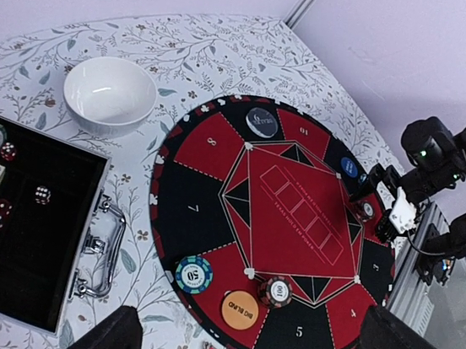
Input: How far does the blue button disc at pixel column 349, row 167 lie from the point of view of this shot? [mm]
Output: 583 millimetres.
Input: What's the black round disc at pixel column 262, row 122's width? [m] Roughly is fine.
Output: Around 0.06 metres, I'd say.
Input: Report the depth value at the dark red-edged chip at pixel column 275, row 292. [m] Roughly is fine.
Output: Its depth is about 0.34 metres.
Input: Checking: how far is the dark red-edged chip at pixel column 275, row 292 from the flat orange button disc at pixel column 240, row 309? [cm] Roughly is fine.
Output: The distance is about 5 centimetres.
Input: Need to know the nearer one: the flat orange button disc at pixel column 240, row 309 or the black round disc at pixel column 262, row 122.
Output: That would be the flat orange button disc.
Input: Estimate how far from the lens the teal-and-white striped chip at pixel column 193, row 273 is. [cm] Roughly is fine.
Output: The teal-and-white striped chip at pixel column 193, row 273 sits about 30 centimetres away.
